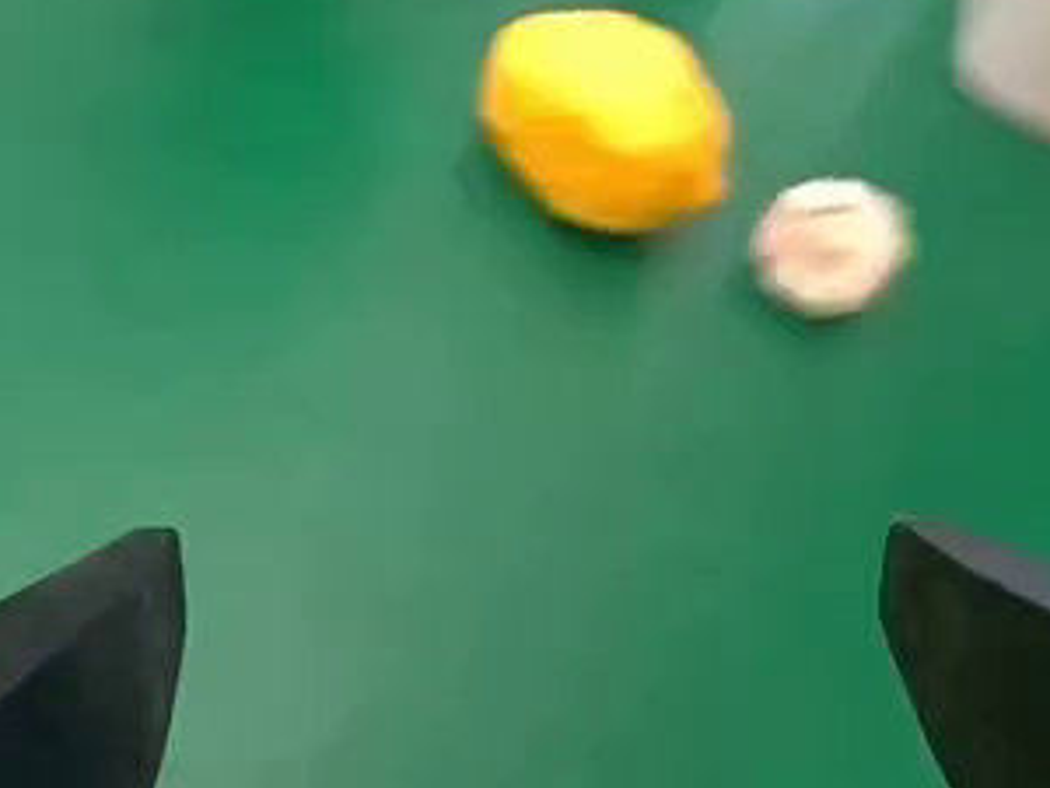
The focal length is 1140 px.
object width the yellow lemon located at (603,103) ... 63mm
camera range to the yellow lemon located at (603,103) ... 281mm
